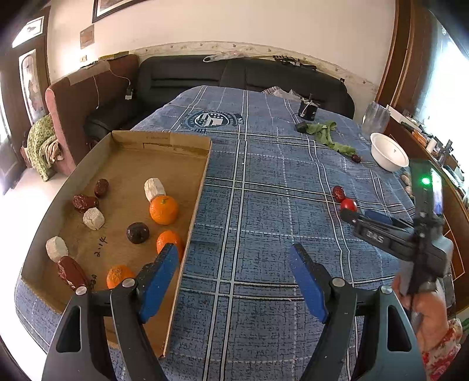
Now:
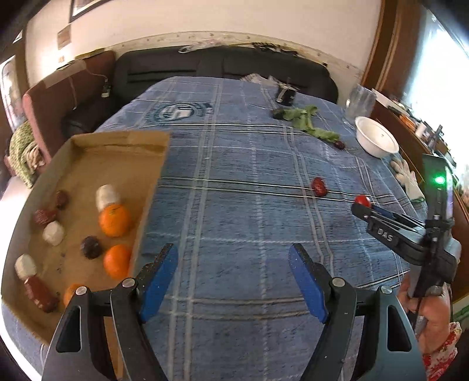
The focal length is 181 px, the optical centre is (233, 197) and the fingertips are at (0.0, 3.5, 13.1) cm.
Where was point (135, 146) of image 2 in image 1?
[175, 147]
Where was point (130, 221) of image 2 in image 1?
[177, 212]
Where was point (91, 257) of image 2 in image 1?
[136, 242]
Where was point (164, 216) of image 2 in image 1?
[208, 210]
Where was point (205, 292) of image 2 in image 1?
[244, 276]
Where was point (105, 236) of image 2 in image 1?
[153, 224]
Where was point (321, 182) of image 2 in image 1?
[340, 190]
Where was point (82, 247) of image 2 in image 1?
[128, 232]
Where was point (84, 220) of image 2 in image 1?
[127, 208]
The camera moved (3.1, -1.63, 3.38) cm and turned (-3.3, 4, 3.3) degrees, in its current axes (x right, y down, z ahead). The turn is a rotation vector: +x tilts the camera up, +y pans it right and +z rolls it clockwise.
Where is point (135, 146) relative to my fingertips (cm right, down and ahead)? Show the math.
Same point in image 1: (175, 147)
Lens distortion: too large to triangulate
Depth by eye ~ 24.5 cm
Right of the camera ~ -15.5 cm
Down from the camera ~ -7.9 cm
Offset = (right, down, depth) - fingertips = (-15.5, -7.9, 24.5) - (0.0, 3.5, 13.1) = (-15.5, -11.4, 11.4) cm
If I closed now, would that point be between the fingertips? no
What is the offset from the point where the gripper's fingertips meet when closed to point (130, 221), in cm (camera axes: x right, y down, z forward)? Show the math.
Same point in image 1: (177, 212)
Lens distortion: too large to triangulate
Depth by eye ~ 17.0 cm
Right of the camera ~ -11.0 cm
Down from the camera ~ 2.5 cm
Offset = (right, down, depth) - fingertips = (-11.0, 2.5, 17.0) - (0.0, 3.5, 13.1) = (-11.0, -1.0, 3.9) cm
If I closed now, would that point be between the fingertips? no
